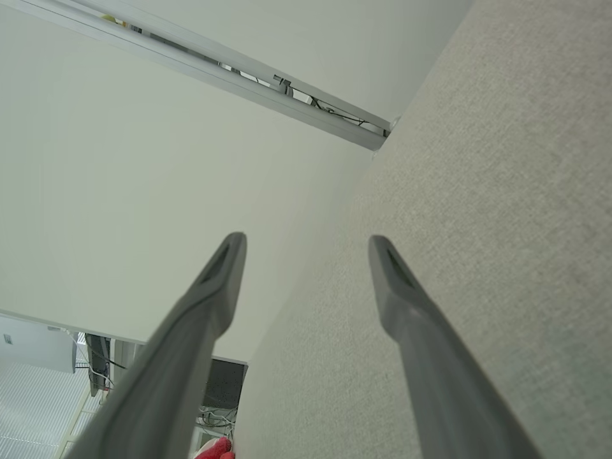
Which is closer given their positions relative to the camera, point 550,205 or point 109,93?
point 550,205

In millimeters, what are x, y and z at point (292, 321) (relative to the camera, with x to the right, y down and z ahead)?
(-20, 139, 474)

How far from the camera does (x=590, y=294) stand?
0.390 feet

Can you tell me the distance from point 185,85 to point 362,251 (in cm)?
51.9

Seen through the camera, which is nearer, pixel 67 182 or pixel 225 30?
pixel 225 30

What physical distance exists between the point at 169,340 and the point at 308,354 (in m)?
0.329

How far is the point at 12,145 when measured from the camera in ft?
2.272

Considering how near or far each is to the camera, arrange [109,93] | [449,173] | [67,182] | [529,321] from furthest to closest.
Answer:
[67,182]
[109,93]
[449,173]
[529,321]

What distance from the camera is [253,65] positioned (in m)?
0.592

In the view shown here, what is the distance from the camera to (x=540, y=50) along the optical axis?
0.178m

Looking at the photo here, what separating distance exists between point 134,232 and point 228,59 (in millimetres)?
518

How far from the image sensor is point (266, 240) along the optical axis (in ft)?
2.795

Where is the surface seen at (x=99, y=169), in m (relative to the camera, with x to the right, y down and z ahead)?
(-0.483, -0.141, 0.726)

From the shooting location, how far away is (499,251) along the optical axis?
0.537 feet

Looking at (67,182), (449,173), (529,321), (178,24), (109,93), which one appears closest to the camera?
(529,321)

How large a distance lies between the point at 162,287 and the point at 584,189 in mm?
1031

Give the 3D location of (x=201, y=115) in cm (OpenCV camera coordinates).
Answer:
(-21.8, -23.8, 65.0)

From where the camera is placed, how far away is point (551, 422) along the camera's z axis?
4.69 inches

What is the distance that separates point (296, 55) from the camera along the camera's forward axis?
57.9 centimetres

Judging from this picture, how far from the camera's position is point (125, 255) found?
89.0 centimetres

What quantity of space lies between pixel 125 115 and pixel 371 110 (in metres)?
0.513

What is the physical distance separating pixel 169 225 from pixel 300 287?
49.3cm

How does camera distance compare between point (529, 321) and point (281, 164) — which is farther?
point (281, 164)
